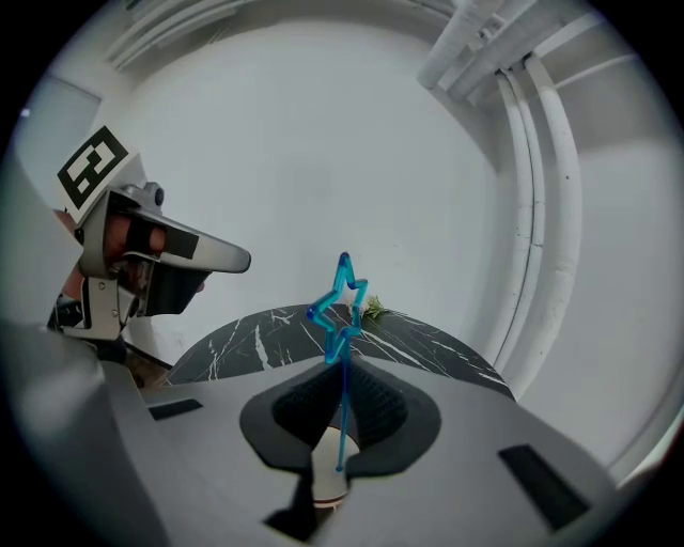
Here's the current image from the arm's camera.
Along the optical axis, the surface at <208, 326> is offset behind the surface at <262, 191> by 9.6 cm.
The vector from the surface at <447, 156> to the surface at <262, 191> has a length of 95.3 cm.
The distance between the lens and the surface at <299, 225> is 68.9 cm.
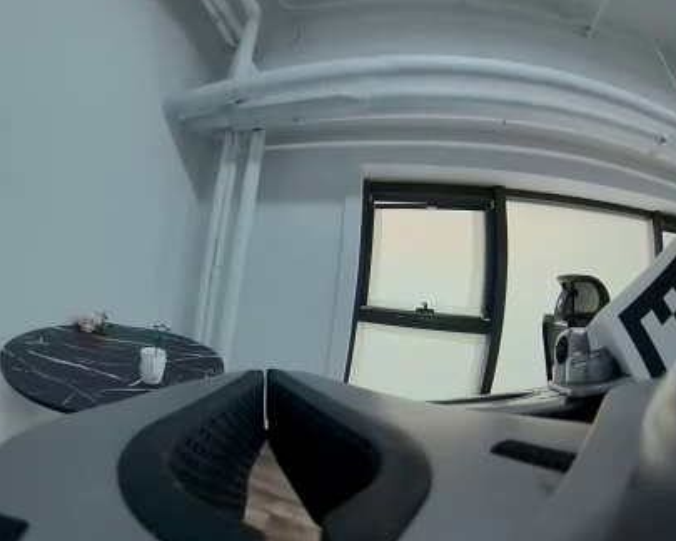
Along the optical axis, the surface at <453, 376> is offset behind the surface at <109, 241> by 87.6 cm.
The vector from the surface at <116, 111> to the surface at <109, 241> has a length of 71.7 cm.
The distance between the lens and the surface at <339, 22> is 146.9 cm.
